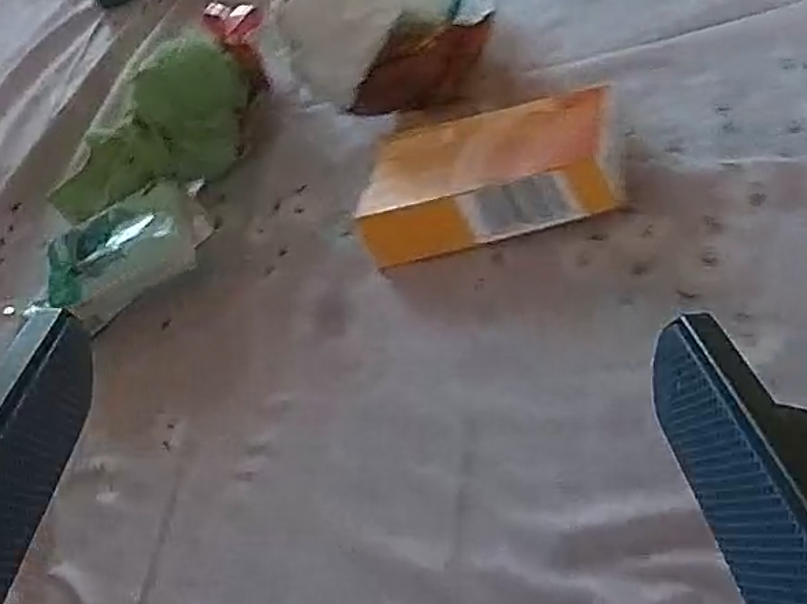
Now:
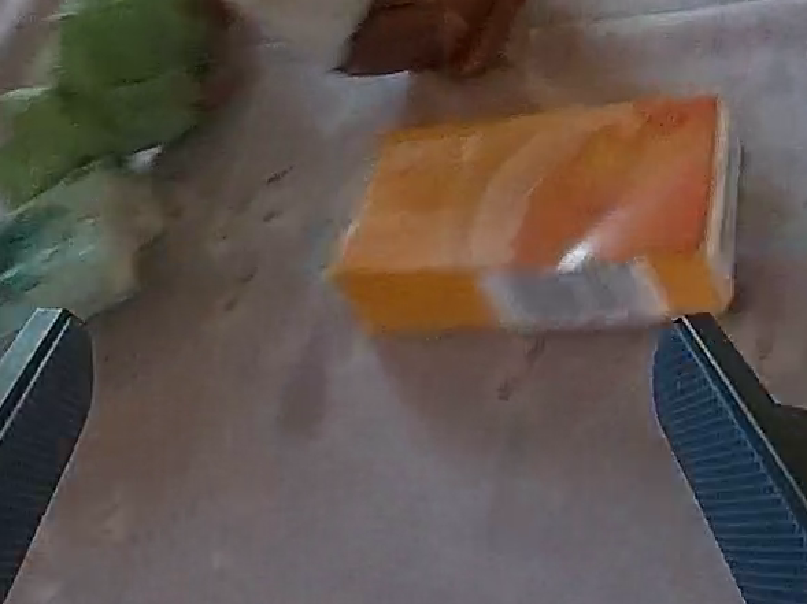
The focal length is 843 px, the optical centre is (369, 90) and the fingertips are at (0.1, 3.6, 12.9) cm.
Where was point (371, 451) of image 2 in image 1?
[382, 337]
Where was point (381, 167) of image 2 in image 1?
[385, 155]
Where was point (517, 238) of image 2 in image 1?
[481, 175]
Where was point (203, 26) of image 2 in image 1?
[245, 89]
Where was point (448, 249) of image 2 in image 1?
[436, 189]
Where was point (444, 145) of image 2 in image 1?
[429, 136]
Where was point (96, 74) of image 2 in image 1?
[169, 109]
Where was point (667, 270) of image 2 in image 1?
[577, 179]
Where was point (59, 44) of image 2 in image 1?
[135, 92]
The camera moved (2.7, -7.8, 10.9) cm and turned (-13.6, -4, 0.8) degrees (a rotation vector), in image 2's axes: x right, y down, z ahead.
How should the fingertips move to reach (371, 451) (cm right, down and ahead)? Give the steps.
In image 1: (382, 337)
Lens distortion: large, but it mostly cancels out here
Without the rotation = (382, 337) rotated by (13.6, 4, -0.8) degrees = (442, 130)
Disparity in y = 130 − 451 = -321 px
Pixels from centre = 130 − 90 = 40 px
Depth = (focal length × move down − pixels from centre × move ahead) ÷ disparity = (843 × (-7.8) − 40 × 10.9) ÷ (-321) = (-6575.4 − 436) ÷ (-321) = -7011.4 ÷ (-321) = 21.8 cm
Right of the camera ≈ 0.1 cm
Down from the camera ≈ 10.0 cm
Offset = (right, down, depth) − fingertips = (0.1, 10.0, 21.8) − (0.1, 3.6, 12.9) = (0.0, 6.4, 8.9) cm
Would closing now pinch that exact spot? no
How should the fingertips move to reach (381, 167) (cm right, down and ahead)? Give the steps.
In image 1: (385, 155)
Lens distortion: small
Without the rotation = (385, 155) rotated by (13.6, 4, -0.8) degrees = (444, -47)
Disparity in y = -47 − 167 = -214 px
Pixels from centre = -47 − 90 = -137 px
Depth = (focal length × move down − pixels from centre × move ahead) ÷ disparity = (843 × (-7.8) − (-137) × 10.9) ÷ (-214) = (-6575.4 − (-1493.3)) ÷ (-214) = -5082.1 ÷ (-214) = 23.7 cm
Right of the camera = (x − centre x) × depth ÷ focal length = (381 − 369) × 23.7 ÷ 843 = 0.3 cm
Down from the camera = (y − centre y) × depth ÷ focal length = (167 − 90) × 23.7 ÷ 843 = 2.2 cm
Offset = (right, down, depth) − fingertips = (0.3, 2.2, 23.7) − (0.1, 3.6, 12.9) = (0.2, -1.4, 10.8) cm
Would closing now pinch that exact spot? no
